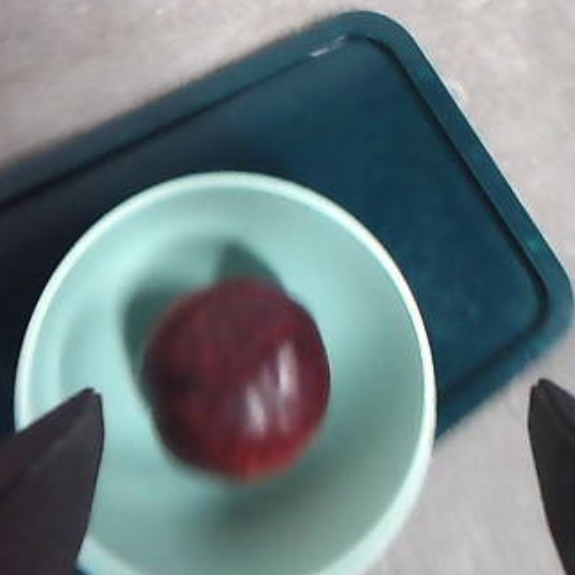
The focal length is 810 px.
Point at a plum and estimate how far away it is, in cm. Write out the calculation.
Position in the image: (237, 378)
Edges: (208, 288), (269, 473)
Size in the image = sqrt((269 - 208)^2 + (473 - 288)^2) = 195 px
Actual size: about 5.9 cm
Distance = focal length * actual size / size in the image = 810 * 5.9 / 195 = 24.5 cm
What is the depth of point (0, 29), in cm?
30.1
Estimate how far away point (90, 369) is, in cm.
26.8
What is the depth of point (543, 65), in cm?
37.3
